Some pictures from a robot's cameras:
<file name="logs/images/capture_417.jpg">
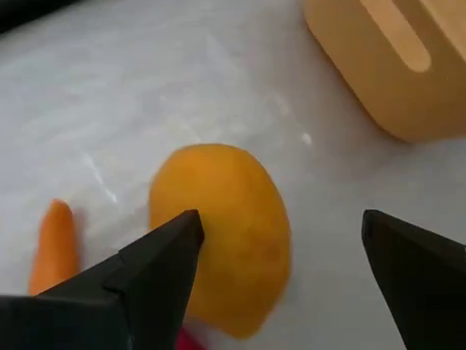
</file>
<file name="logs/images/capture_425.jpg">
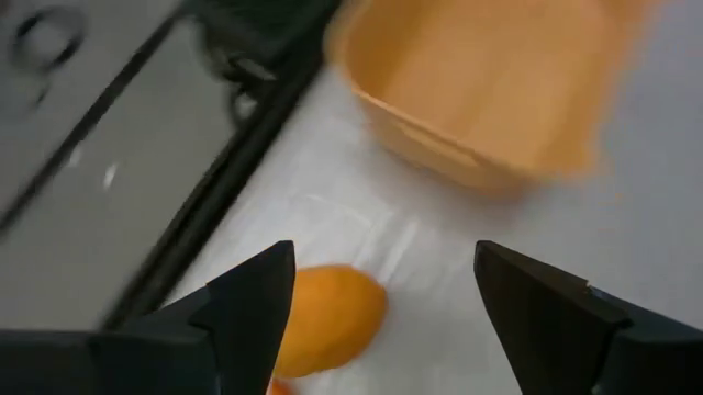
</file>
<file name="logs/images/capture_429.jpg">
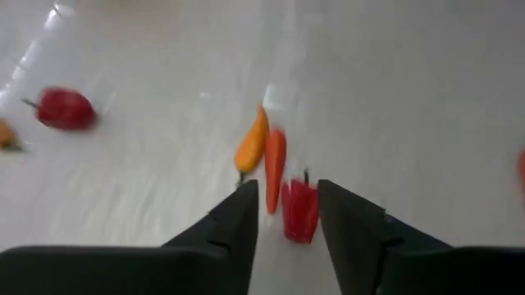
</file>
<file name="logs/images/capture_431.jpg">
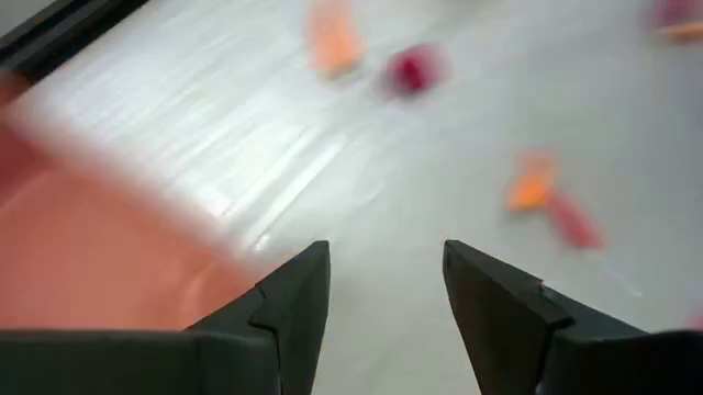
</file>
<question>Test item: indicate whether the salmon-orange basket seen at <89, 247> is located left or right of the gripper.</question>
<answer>Left, as far as I can tell.</answer>
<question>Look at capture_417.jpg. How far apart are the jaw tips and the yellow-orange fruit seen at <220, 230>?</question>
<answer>20 mm from the fingertips.</answer>
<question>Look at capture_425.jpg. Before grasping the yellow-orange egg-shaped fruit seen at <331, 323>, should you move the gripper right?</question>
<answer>nope</answer>
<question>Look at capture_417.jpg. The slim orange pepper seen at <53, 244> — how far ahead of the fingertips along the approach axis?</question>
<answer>Approx. 13 mm.</answer>
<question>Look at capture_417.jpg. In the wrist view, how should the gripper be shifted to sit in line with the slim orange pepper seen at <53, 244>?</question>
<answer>You'd go 87 mm to the left and 14 mm down.</answer>
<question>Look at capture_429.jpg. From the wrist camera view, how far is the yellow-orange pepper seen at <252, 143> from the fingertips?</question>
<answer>79 mm from the fingertips.</answer>
